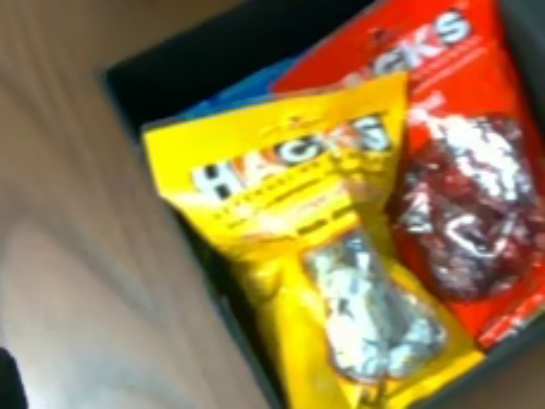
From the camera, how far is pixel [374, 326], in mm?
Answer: ~330 mm
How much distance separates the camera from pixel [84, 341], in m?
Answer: ~0.399 m
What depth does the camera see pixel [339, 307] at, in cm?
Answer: ~33.1 cm
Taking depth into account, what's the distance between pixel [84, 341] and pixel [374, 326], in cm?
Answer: ~15.0 cm
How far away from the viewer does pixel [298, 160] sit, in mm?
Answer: ~321 mm
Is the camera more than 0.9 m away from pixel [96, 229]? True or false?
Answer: False
